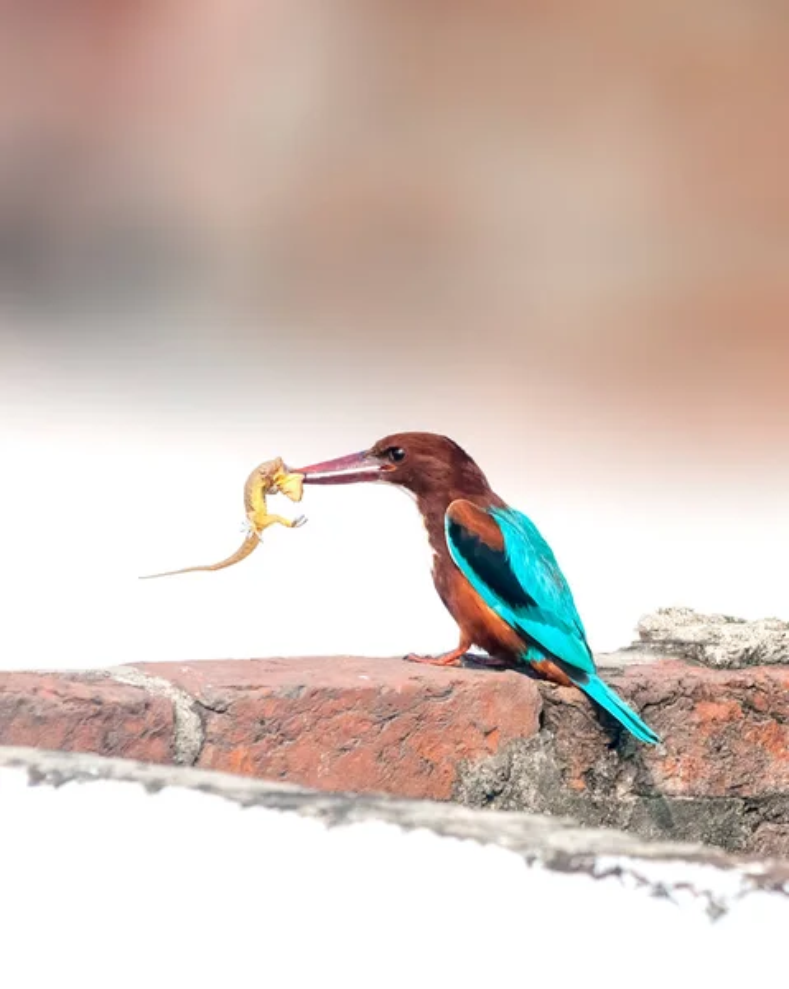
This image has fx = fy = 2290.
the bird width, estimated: 10 centimetres.
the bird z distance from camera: 128 centimetres.
